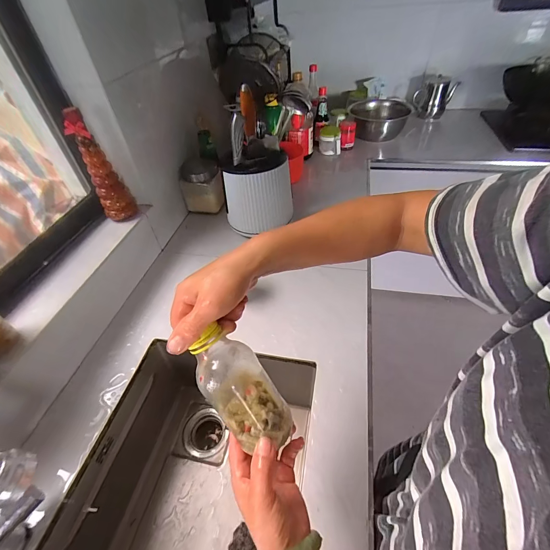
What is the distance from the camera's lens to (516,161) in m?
1.190

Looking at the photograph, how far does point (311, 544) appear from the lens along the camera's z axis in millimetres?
279

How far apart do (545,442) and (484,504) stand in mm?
55

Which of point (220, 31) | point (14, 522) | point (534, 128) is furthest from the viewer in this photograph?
point (534, 128)

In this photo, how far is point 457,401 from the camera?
0.761 ft

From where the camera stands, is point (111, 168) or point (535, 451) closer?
point (535, 451)

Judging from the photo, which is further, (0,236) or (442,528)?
(0,236)

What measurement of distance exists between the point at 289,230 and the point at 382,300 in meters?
1.371

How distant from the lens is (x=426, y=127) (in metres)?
1.470

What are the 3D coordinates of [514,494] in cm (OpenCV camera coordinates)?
(14.1, 13.0, 17.8)

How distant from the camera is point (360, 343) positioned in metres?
0.614

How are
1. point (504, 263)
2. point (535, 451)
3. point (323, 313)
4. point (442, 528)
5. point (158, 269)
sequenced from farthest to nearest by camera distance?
point (158, 269)
point (323, 313)
point (504, 263)
point (442, 528)
point (535, 451)

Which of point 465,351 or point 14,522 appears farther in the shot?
point 465,351

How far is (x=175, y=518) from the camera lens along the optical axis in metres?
0.583

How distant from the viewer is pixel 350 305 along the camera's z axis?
67.5cm

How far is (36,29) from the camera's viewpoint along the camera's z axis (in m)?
0.535

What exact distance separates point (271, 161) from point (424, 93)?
1.185 m

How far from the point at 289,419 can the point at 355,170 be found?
3.795ft

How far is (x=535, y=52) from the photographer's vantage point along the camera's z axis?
1349mm

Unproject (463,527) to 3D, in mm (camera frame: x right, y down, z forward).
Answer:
(122, 163, 195)

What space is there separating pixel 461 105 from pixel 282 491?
71.87 inches

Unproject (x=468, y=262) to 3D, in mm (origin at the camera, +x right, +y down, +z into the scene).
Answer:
(181, -12, 283)

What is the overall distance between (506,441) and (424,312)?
145.3cm
